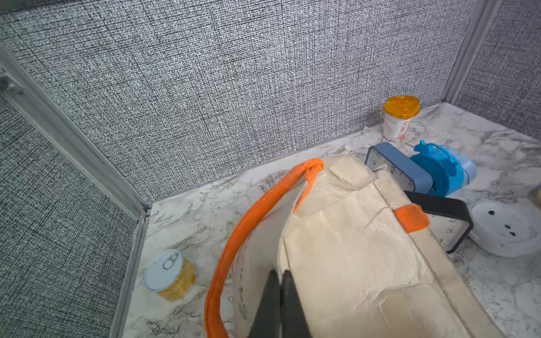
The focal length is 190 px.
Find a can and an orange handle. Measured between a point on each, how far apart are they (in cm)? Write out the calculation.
Can: at (170, 273), depth ≈ 35.3 cm
Orange handle: at (308, 168), depth ≈ 17.0 cm
Offset in the image plane ≈ 29.2 cm
Depth offset = 35.3 - 17.0 = 18.3 cm
Total distance = sqrt(offset in the image plane^2 + depth offset^2) = sqrt(29.2^2 + 18.3^2) = 34.5 cm
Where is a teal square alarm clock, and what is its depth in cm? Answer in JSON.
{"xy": [412, 177], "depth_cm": 37.1}
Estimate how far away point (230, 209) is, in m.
0.515
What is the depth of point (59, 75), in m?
0.383
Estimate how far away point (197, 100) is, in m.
0.491
